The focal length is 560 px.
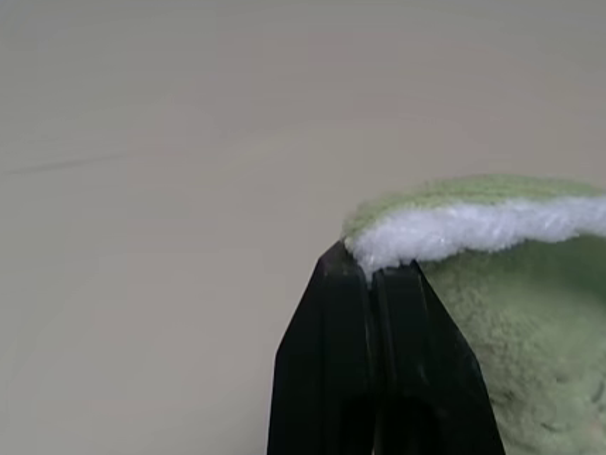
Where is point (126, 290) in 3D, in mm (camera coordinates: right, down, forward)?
(-99, 35, 313)

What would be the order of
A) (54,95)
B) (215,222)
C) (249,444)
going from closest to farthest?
(249,444) < (215,222) < (54,95)

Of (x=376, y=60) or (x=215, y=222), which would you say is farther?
(x=376, y=60)

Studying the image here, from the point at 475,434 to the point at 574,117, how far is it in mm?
399

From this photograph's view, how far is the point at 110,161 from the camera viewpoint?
397 millimetres

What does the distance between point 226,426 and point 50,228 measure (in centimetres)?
18.1

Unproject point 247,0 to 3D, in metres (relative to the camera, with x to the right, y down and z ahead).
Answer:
(-0.059, -0.243, 0.586)

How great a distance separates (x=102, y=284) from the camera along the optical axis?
31.6cm

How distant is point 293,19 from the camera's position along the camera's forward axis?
0.547 metres

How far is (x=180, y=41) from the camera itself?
0.527 meters

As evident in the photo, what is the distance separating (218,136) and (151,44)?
0.574 ft

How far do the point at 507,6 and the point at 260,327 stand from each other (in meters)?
0.439

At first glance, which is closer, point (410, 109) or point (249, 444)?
point (249, 444)

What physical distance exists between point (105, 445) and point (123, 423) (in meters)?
0.012

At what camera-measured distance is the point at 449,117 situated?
0.415 meters

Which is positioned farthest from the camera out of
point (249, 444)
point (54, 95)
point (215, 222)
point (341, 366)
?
point (54, 95)

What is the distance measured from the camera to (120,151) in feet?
1.326

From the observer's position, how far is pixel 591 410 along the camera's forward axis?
18.3 cm

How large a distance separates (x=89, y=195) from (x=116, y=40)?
234mm

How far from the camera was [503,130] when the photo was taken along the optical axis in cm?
40.0

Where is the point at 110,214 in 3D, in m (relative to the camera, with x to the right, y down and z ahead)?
(-0.123, -0.008, 0.358)

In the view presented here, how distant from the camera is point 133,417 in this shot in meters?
0.259

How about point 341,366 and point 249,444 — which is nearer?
point 341,366
